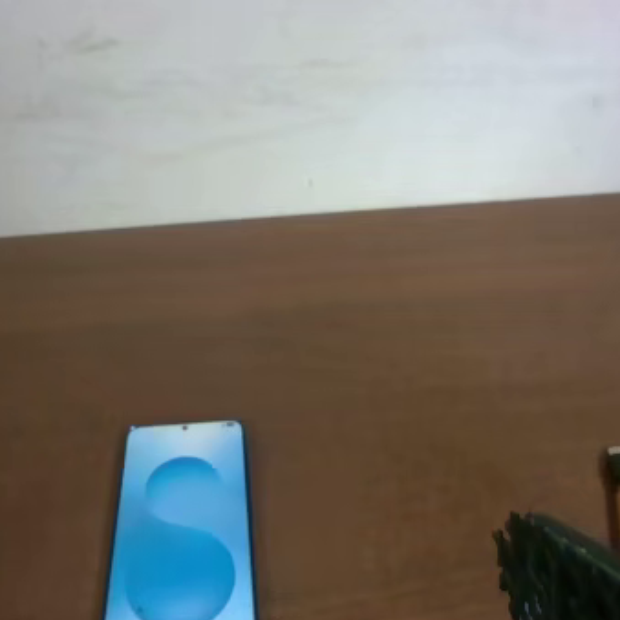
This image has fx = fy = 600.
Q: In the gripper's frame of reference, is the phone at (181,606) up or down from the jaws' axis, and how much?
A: 17.4cm down
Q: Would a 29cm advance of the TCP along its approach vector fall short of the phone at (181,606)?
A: nope
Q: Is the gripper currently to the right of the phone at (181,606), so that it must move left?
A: yep
